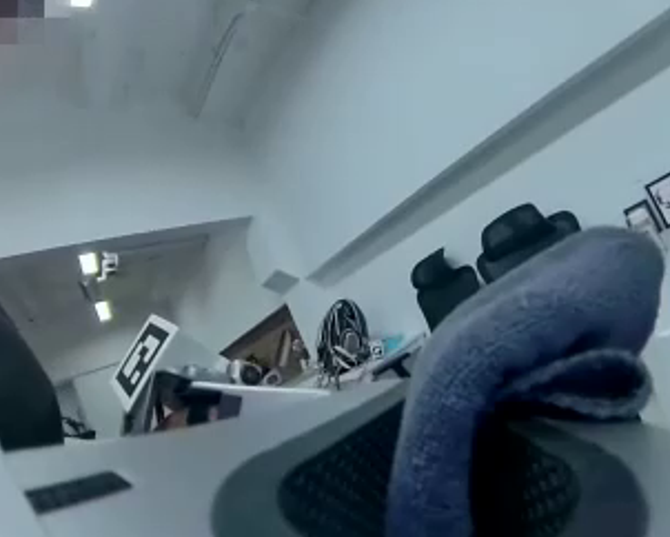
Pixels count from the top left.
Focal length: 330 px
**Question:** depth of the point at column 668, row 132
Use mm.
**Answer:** It's roughly 789 mm from the lens.

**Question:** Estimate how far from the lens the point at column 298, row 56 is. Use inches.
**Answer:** It's 86.7 in away.

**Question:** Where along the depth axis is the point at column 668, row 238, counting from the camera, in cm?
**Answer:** About 77.4 cm from the camera.

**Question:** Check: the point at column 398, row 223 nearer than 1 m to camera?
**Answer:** nope

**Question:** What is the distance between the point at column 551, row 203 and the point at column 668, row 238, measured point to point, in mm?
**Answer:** I'd say 559 mm.

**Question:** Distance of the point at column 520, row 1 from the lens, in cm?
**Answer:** I'd say 99.3 cm.

